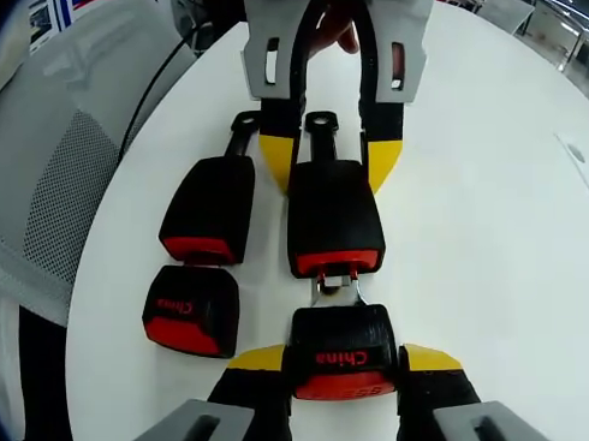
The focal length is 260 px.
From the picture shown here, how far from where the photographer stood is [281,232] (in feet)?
0.553

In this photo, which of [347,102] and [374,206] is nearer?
[374,206]

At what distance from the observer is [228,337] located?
114 mm

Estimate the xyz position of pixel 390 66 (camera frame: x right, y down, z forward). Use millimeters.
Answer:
(45, -80, 106)

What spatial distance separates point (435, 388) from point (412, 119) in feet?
0.794

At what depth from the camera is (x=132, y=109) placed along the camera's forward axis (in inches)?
10.80

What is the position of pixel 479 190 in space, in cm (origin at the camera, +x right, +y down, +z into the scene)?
(15.7, -3.0, 17.8)

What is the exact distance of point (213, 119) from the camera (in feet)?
0.828

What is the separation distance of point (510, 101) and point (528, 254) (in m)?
0.268

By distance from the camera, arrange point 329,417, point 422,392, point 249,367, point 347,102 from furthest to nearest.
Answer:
point 347,102
point 329,417
point 249,367
point 422,392

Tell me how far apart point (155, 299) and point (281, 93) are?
125mm

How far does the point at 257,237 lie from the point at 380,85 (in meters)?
0.119

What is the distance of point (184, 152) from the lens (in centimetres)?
22.8

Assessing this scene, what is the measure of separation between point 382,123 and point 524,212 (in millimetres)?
170

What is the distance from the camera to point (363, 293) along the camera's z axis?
0.142 meters

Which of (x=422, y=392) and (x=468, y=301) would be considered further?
(x=468, y=301)

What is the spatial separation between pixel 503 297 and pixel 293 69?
19.7 cm

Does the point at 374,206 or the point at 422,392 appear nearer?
the point at 422,392

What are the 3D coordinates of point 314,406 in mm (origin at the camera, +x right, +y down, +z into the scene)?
(7, 99, 110)

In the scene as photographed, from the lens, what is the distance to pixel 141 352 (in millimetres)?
130

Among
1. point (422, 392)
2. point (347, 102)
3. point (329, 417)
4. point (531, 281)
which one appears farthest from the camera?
point (347, 102)

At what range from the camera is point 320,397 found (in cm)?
9.7

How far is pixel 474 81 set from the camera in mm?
272
